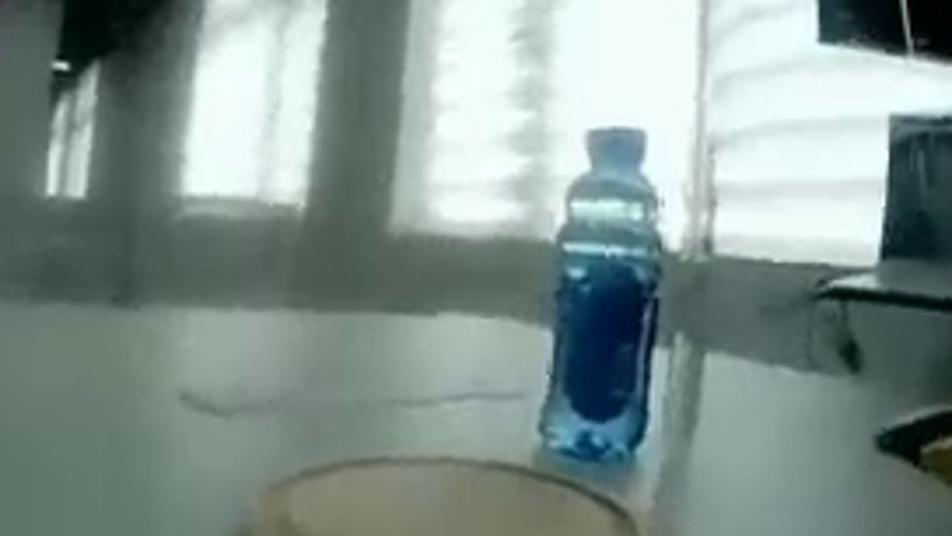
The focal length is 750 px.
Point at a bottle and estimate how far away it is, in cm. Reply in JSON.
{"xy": [603, 246], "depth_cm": 46.4}
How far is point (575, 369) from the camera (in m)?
0.479
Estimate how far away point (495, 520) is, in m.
0.298
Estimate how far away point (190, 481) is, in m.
0.365
